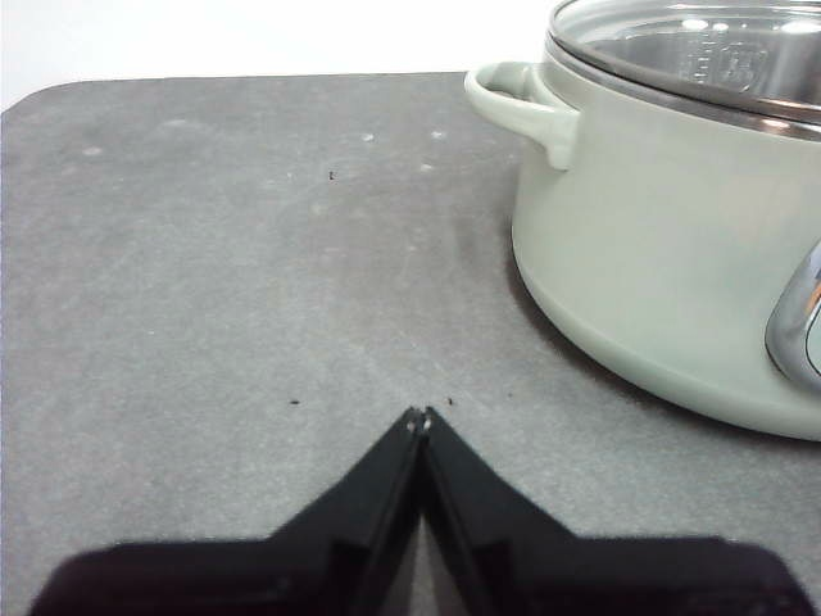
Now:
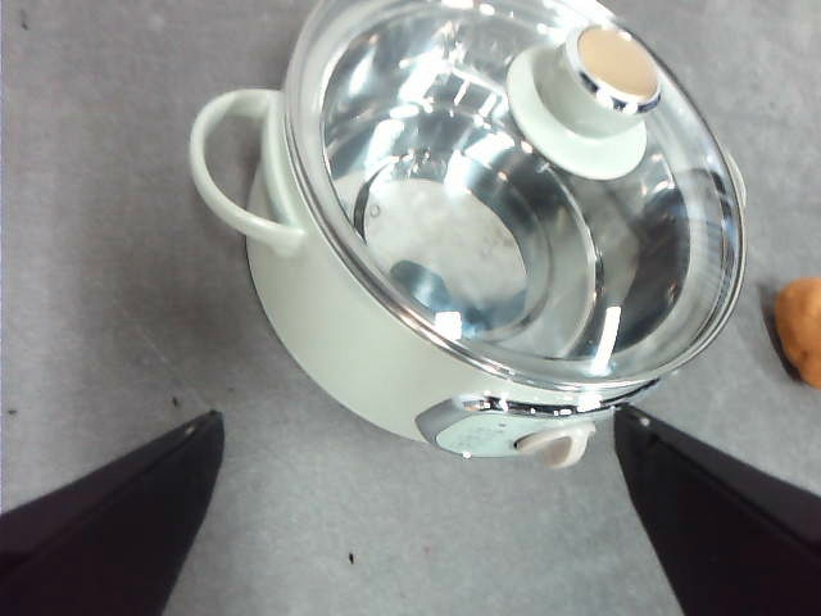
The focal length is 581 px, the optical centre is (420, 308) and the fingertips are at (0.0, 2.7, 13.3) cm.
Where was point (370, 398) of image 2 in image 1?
[681, 332]
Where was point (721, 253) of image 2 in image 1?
out of view
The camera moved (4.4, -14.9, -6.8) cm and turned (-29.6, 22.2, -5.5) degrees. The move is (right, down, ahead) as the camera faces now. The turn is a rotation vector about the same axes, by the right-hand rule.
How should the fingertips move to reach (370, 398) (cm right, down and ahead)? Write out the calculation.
In image 1: (681, 332)
Lens distortion: small
With the camera's turn undone = (681, 332) rotated by (29.6, -22.2, 5.5) degrees = (461, 35)
Shift in y = 35 - 398 = -363 px
Pixels from centre = 35 - 308 = -273 px
Depth = (focal length * move down - pixels from centre * move ahead) / shift = (581 * (-14.9) - (-273) * (-6.8)) / (-363) = (-8656.9 - 1856.4) / (-363) = -10513.3 / (-363) = 29.0 cm
Right of the camera = (x - centre x) * depth / focal length = (370 - 420) * 29.0 / 581 = -2.5 cm
Down from the camera = (y - centre y) * depth / focal length = (398 - 308) * 29.0 / 581 = 4.5 cm
From the fingertips = (right, down, depth) - fingertips = (-2.5, 4.5, 29.0) - (0.0, 2.7, 13.3) = (-2.5, 1.8, 15.7) cm
Is that point where the fingertips would close? no
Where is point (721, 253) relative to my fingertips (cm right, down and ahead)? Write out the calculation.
In image 1: out of view, so can't triangulate
Estimated depth: about 29.9 cm
Right of the camera = (x - centre x) * depth / focal length = (721 - 420) * 29.9 / 581 = 15.5 cm
Down from the camera = (y - centre y) * depth / focal length = (253 - 308) * 29.9 / 581 = -2.8 cm
From the fingertips = (right, down, depth) - fingertips = (15.5, -2.8, 29.9) - (0.0, 2.7, 13.3) = (15.5, -5.5, 16.6) cm
Is that point where the fingertips would close? no
